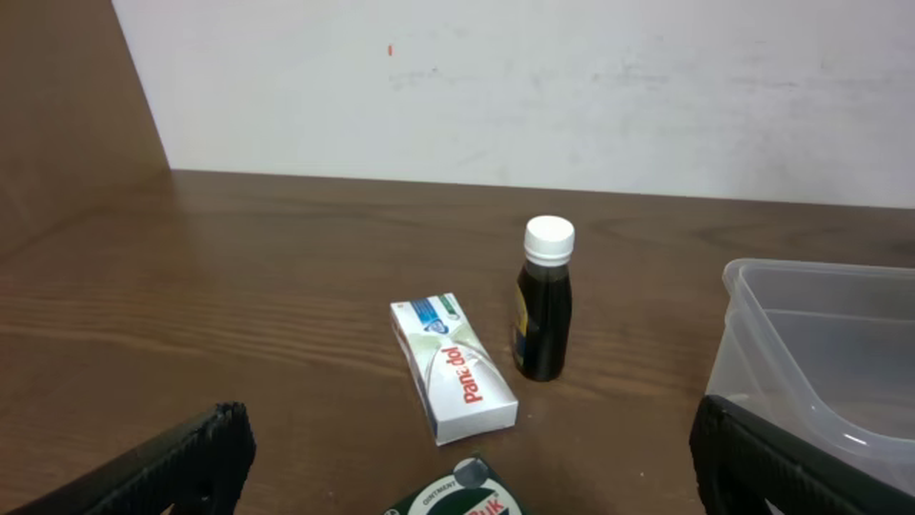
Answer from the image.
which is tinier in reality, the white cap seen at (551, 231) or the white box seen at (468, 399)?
white cap
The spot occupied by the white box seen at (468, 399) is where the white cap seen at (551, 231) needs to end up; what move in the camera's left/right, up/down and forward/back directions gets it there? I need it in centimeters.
4.9 left, 9.9 down, 0.3 back
